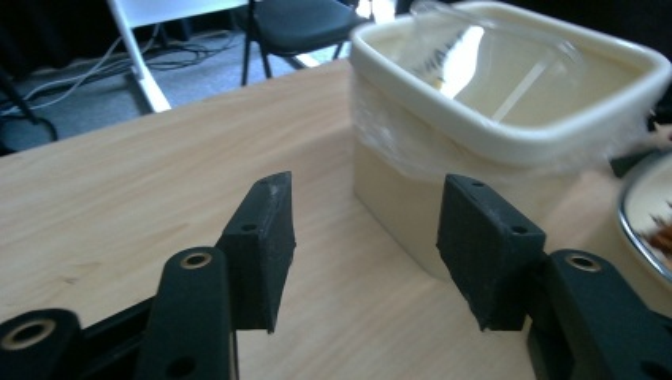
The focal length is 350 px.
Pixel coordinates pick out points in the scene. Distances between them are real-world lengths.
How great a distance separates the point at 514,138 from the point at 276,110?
0.32m

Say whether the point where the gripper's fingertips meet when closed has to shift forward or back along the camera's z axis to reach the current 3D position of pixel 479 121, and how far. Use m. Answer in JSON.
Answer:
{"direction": "forward", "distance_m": 0.057}

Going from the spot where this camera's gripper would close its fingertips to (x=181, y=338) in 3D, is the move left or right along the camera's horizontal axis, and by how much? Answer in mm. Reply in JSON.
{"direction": "left", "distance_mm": 33}

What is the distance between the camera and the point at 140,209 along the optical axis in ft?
1.02

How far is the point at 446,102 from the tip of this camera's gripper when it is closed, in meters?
0.10

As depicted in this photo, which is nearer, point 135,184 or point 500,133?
point 500,133

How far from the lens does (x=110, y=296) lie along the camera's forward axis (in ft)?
0.83

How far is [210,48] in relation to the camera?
1873 mm

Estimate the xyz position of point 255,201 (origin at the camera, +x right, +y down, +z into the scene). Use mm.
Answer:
(-21, 3, 88)

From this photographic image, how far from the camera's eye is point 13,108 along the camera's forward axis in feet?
4.70

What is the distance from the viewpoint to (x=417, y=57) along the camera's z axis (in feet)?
0.95

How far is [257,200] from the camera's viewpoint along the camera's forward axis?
8.9 centimetres

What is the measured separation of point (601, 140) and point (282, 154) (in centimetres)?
27.3

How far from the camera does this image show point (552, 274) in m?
0.07

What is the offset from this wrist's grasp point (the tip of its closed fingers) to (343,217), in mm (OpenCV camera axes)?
(-3, 17, 197)

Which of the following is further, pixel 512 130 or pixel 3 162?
pixel 3 162

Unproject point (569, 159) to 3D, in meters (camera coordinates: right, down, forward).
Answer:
(0.125, -0.017, 0.183)

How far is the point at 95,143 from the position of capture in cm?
37.8

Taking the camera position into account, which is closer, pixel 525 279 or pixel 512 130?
pixel 525 279

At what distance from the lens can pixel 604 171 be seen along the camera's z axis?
36.4 cm

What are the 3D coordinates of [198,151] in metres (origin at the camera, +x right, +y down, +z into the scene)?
(-0.149, -0.042, 0.372)

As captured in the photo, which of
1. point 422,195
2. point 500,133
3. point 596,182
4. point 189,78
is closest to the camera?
point 500,133

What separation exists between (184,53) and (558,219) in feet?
6.50

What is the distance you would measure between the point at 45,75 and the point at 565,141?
2.14 metres

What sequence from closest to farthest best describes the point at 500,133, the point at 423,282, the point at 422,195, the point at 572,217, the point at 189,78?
the point at 500,133 → the point at 422,195 → the point at 423,282 → the point at 572,217 → the point at 189,78

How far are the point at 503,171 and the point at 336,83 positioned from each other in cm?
34.5

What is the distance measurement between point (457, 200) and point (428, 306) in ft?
0.60
